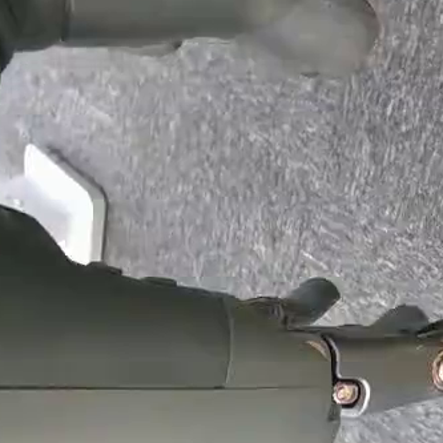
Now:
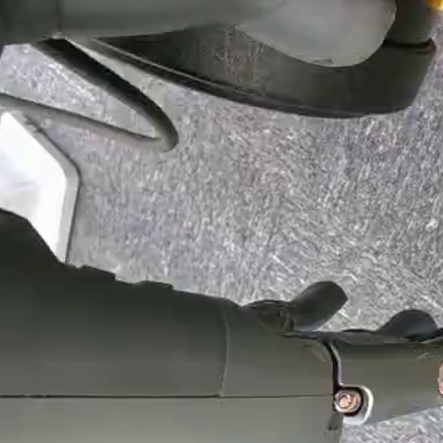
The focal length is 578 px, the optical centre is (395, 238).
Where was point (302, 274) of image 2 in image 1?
[336, 268]
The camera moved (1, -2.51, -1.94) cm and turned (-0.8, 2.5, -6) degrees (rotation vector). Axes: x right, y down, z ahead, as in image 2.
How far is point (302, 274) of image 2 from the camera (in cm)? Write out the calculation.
Match in image 1: (336, 268)
Lens distortion: small
Corrected for the turn = (336, 268) rotated by (0.8, -2.5, 6) degrees = (308, 252)
Shift in y = 252 - 274 = -22 px
Pixels from centre = 252 - 238 = 14 px
Depth = (focal length * move down - pixels from centre * move ahead) / shift = (578 * (-2.51) - 14 * (-1.94)) / (-22) = (-1450.78 - (-27.16)) / (-22) = -1423.62 / (-22) = 64.7 cm
